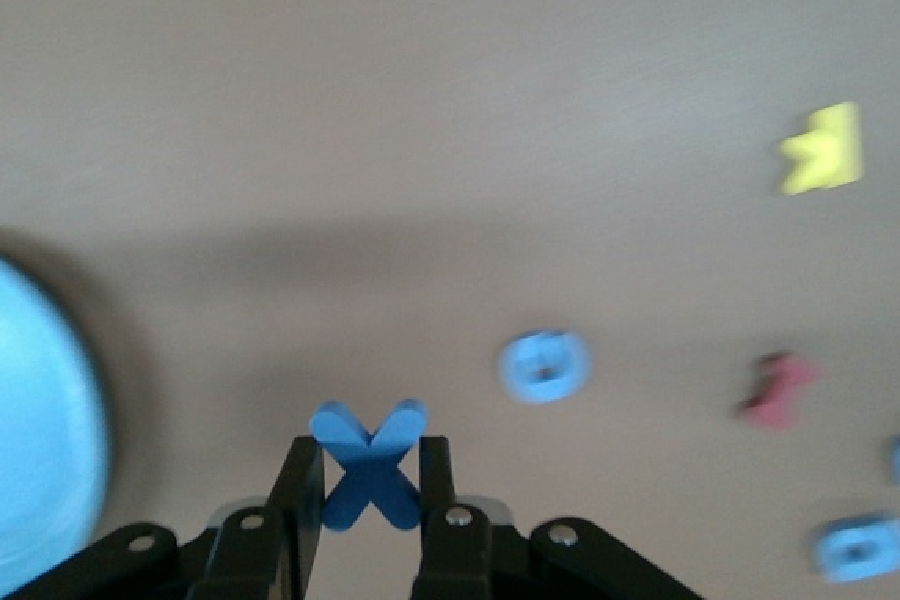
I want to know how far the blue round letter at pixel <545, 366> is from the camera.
Approximately 0.277 meters.
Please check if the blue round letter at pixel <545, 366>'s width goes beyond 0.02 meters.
yep
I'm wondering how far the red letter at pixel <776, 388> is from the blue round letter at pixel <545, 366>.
It's about 0.103 meters.
